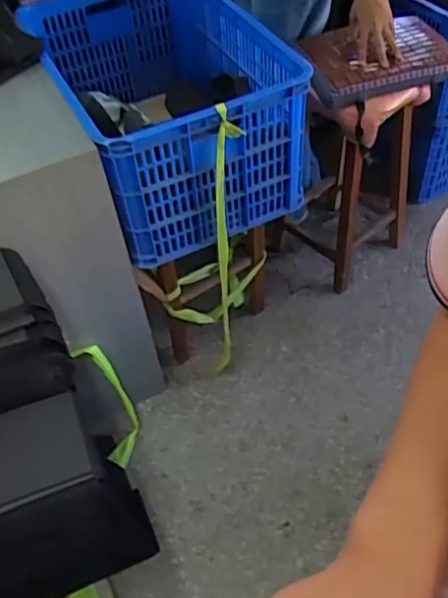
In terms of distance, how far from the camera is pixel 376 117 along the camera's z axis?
1.273 meters

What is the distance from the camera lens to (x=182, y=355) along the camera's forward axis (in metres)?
1.572

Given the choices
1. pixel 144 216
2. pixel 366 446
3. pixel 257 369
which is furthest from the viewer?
pixel 257 369

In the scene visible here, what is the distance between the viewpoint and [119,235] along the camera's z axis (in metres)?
1.121

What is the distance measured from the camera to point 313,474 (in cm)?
133.9

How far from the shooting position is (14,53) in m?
1.141

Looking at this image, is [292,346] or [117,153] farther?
[292,346]

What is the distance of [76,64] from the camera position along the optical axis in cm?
137.1

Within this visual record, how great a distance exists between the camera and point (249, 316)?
1.612m

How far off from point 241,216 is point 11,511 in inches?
26.47

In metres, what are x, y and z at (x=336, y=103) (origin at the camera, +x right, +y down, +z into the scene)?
(0.233, -0.403, 1.238)

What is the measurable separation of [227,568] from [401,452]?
983 millimetres

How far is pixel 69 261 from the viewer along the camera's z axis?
109.7 centimetres

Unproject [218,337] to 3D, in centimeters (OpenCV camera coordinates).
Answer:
(-1.4, 10.2, 158.1)

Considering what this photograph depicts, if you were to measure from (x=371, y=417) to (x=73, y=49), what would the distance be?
1.082 meters

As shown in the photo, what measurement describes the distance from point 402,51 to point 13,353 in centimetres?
100.6

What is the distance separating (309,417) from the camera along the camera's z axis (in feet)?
4.678

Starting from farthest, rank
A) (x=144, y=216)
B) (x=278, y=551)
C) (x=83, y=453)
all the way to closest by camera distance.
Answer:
(x=278, y=551) → (x=144, y=216) → (x=83, y=453)

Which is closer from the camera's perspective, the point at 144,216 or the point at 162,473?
the point at 144,216

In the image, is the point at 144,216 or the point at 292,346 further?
the point at 292,346

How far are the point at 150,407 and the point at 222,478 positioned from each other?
257 millimetres

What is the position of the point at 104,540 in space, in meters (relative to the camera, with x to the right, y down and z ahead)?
(-0.213, 0.432, 1.080)

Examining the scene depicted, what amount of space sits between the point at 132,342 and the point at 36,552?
0.466m
